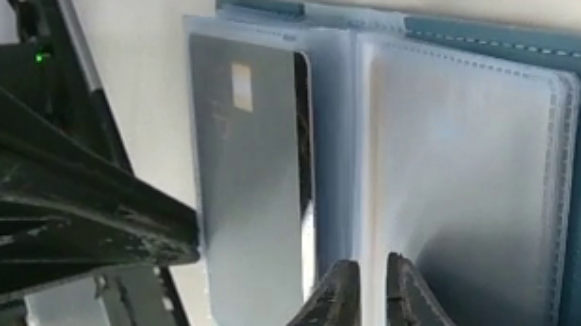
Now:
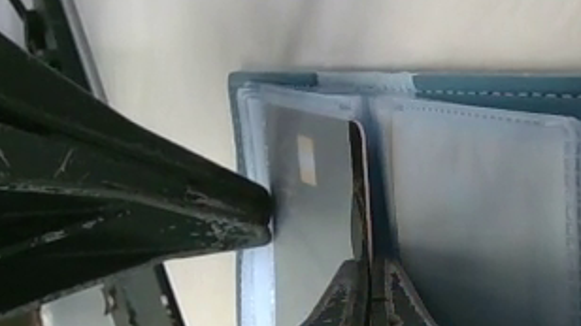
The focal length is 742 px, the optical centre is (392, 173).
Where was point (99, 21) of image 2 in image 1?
[92, 4]
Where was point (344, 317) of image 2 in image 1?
on the gripper
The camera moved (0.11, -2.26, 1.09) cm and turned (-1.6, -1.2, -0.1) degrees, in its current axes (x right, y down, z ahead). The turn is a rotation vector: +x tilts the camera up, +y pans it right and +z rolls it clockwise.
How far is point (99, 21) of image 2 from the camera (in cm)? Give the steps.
Match in image 1: (92, 4)
Lens distortion: small
With the camera's turn undone = (92, 4) rotated by (1.6, 1.2, 0.1) degrees = (108, -17)
Shift in y = -17 - 21 = -38 px
Pixels from centre = -17 - 173 = -190 px
Depth = (focal length * move down - pixels from centre * move ahead) / shift = (742 * (-2.26) - (-190) * 1.09) / (-38) = (-1676.92 - (-207.1)) / (-38) = -1469.82 / (-38) = 38.7 cm
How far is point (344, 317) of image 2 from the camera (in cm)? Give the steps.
Match in image 1: it moves with the camera, so can't triangulate
Depth: about 10.9 cm
